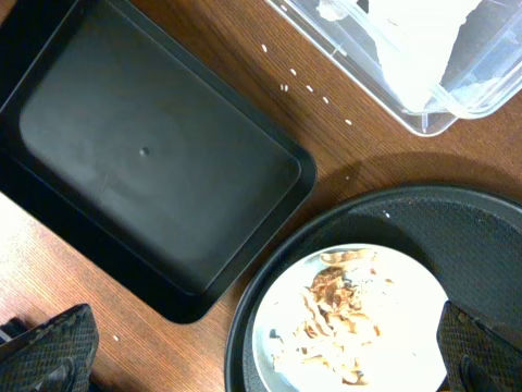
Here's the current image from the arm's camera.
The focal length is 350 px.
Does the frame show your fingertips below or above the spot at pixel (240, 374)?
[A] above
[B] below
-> A
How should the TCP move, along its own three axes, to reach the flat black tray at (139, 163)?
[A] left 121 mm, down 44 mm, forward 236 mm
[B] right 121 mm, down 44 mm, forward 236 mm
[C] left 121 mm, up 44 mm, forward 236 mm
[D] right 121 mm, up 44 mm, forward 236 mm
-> A
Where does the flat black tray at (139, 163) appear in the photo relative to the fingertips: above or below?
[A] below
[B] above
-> B
